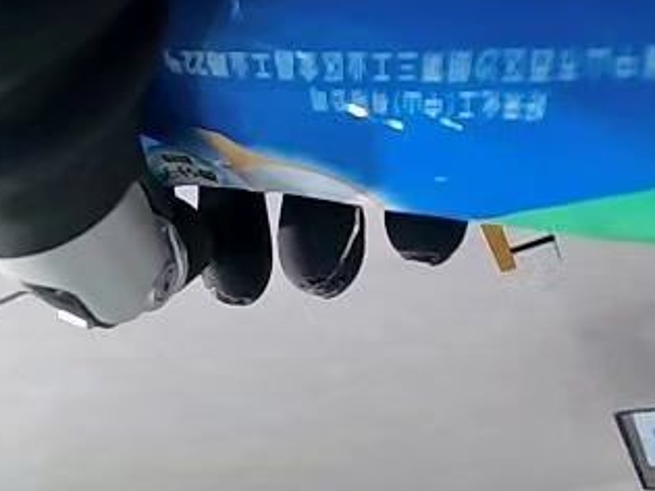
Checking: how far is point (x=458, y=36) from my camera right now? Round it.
about 0.07 meters
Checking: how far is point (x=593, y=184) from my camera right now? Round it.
about 0.07 meters
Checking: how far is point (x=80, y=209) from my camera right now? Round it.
about 0.07 meters
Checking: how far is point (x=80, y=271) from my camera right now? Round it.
about 0.08 meters
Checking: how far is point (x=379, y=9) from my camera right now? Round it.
about 0.07 meters
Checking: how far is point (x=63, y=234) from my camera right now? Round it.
about 0.08 meters
